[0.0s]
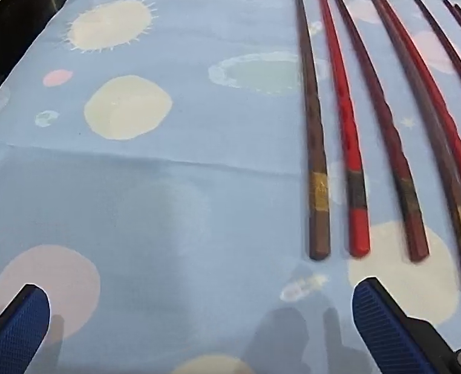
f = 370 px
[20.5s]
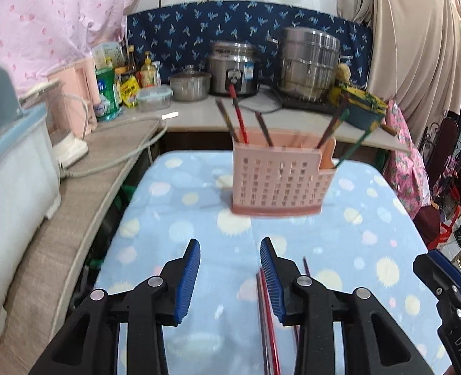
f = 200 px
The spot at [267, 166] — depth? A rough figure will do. 0.31 metres
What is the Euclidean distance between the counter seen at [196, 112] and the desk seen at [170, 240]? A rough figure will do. 0.52 metres
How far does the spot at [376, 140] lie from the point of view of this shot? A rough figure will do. 0.65 metres
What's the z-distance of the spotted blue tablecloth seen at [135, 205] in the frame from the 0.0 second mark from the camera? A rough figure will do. 0.16 metres
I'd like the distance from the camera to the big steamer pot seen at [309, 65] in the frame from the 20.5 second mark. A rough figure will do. 0.64 metres
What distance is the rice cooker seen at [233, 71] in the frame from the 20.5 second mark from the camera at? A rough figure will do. 0.75 metres
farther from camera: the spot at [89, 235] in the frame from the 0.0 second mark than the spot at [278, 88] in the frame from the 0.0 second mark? no
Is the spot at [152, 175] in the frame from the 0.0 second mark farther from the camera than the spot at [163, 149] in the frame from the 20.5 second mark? no
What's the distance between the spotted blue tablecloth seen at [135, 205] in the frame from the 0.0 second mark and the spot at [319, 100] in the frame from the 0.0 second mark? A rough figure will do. 0.11 metres
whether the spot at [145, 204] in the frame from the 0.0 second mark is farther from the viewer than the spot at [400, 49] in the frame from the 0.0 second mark no
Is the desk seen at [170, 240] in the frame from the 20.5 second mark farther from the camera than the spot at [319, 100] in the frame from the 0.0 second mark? yes
